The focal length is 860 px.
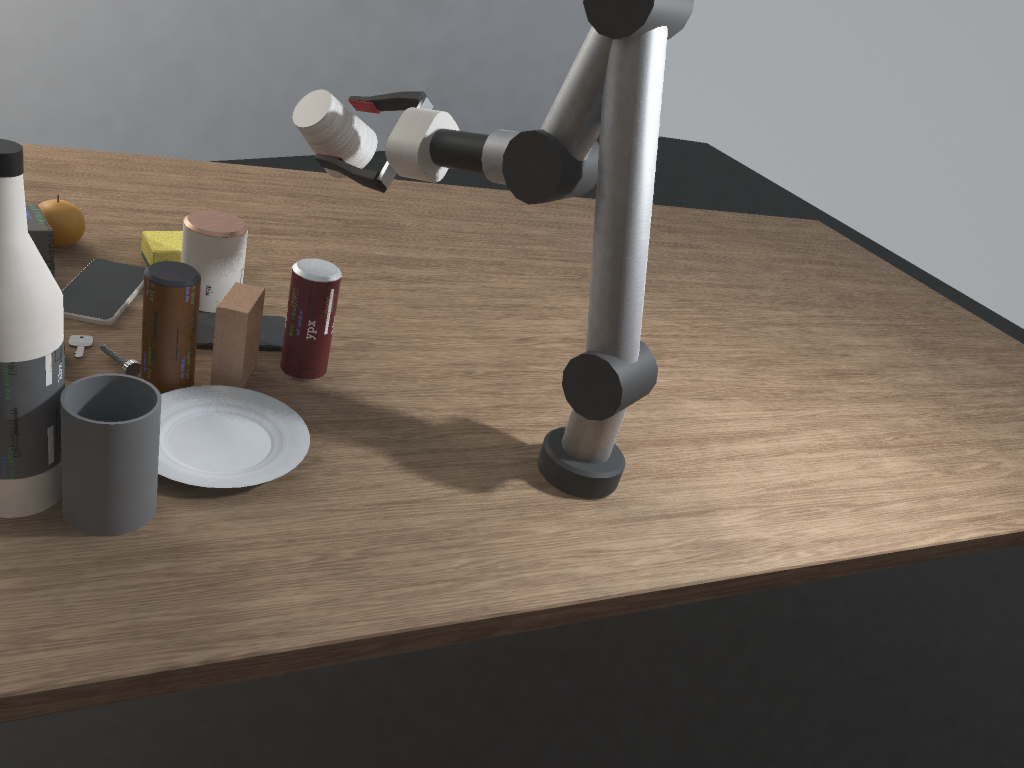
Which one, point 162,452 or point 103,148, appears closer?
point 162,452

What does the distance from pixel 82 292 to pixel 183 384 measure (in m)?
0.232

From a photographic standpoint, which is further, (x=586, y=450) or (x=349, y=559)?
(x=586, y=450)

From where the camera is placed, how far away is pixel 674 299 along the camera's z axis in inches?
58.65

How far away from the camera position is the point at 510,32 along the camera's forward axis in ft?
15.723

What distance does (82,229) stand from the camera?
1113 millimetres

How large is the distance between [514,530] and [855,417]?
2.150 feet

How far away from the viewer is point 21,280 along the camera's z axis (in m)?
0.620

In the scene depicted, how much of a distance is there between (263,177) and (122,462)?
0.942 metres

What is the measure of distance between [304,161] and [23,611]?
3.697m

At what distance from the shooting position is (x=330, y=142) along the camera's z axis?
3.316 feet

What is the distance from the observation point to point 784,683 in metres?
1.884

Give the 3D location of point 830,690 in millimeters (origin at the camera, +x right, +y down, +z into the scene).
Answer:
(704, 678, 1900)

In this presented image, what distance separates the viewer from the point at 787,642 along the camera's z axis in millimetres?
2001

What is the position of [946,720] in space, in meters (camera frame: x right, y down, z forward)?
(0.965, 0.747, 1.908)

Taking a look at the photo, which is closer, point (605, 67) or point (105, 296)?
point (605, 67)

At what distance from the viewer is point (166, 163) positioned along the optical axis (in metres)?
1.459
